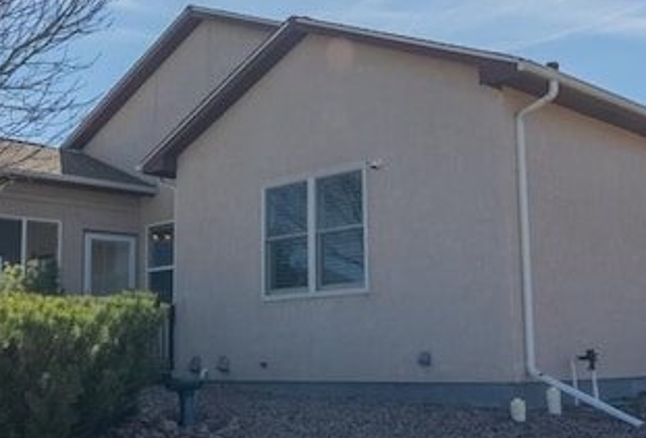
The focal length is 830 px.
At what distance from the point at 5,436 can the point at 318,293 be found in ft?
15.6

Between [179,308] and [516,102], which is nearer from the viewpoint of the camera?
[516,102]

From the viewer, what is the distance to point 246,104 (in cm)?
1114

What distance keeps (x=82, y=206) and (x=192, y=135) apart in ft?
11.6

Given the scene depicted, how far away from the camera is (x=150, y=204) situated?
49.2 feet

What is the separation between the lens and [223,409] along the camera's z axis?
7989 millimetres

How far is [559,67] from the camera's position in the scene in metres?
8.74

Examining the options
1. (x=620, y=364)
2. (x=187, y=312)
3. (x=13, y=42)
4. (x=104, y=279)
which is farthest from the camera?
(x=104, y=279)

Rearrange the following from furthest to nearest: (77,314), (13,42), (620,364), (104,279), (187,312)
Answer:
(104,279)
(187,312)
(620,364)
(13,42)
(77,314)

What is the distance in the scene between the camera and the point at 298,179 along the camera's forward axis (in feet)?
33.7

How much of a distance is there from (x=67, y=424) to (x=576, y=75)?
609cm

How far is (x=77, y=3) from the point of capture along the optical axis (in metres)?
8.21

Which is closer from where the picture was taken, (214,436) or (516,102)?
(214,436)

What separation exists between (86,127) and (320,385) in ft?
32.2

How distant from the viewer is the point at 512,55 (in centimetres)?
823

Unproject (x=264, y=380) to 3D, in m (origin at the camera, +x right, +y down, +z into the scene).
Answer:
(-0.73, 2.03, 10.22)

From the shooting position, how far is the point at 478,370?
27.4ft

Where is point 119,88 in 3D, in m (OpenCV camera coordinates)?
(-4.05, -2.59, 16.25)

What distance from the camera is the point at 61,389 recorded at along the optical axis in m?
5.95

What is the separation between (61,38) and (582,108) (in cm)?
567

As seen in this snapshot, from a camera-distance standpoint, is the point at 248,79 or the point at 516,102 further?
the point at 248,79

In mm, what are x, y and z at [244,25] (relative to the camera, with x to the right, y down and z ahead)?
(-1410, -3369, 14670)

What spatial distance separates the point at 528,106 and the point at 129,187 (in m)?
8.10
